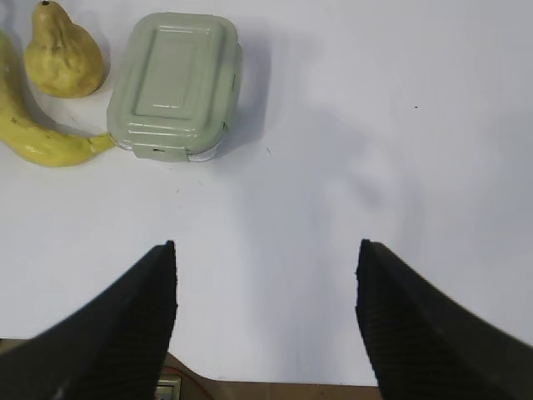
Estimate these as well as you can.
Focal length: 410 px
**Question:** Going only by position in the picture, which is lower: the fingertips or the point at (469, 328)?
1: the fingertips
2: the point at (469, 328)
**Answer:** 2: the point at (469, 328)

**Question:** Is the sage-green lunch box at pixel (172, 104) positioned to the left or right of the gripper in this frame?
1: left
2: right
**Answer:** 1: left

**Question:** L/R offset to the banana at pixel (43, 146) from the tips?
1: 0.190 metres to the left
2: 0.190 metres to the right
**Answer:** 1: 0.190 metres to the left

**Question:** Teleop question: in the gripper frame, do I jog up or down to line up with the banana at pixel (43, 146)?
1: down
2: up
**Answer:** 1: down

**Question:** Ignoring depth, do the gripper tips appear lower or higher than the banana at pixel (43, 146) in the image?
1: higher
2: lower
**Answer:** 2: lower

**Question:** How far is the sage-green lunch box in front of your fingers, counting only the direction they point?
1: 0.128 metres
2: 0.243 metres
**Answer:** 2: 0.243 metres

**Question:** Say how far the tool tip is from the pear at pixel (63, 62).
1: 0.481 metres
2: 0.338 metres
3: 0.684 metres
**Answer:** 2: 0.338 metres

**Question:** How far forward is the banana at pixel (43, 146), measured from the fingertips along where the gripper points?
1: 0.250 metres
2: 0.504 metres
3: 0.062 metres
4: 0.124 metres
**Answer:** 1: 0.250 metres

